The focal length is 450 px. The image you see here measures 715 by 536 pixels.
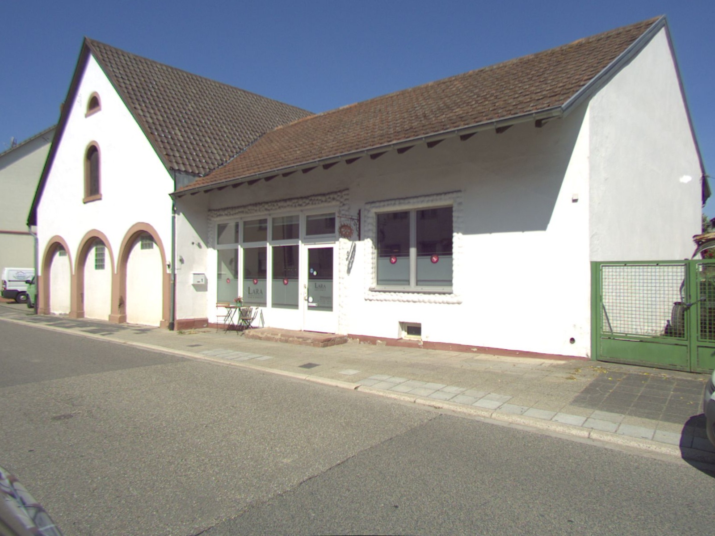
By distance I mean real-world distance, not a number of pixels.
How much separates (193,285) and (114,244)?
4.24m

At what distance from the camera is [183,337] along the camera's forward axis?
38.5 feet

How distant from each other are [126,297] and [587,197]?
14.3 m

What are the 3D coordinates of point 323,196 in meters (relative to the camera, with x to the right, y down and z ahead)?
(-0.82, -1.67, 10.77)

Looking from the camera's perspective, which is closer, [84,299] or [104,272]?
[104,272]

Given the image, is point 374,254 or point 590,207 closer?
point 590,207

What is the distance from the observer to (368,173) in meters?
9.99

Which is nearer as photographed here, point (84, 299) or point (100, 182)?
point (100, 182)

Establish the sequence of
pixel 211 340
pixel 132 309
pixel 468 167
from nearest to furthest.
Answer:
pixel 468 167 < pixel 211 340 < pixel 132 309

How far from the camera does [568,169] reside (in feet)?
24.4

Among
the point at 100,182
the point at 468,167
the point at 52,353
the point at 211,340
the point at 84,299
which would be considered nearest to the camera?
the point at 468,167

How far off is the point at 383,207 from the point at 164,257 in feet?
24.3

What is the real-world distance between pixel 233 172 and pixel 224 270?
3.25 m

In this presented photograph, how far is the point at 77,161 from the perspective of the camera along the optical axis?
56.5 feet

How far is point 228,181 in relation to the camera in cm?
1106

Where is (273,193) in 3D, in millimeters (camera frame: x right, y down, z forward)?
(-2234, -1935, 11903)

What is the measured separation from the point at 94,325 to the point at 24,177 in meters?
22.5

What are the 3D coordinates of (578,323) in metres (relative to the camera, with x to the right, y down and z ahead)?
(3.65, 0.90, 7.31)

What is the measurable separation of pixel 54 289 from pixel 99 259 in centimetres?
431

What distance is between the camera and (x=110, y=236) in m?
15.6

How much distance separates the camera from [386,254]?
9828 millimetres

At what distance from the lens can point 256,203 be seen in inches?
487

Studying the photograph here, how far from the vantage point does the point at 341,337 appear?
10057 mm
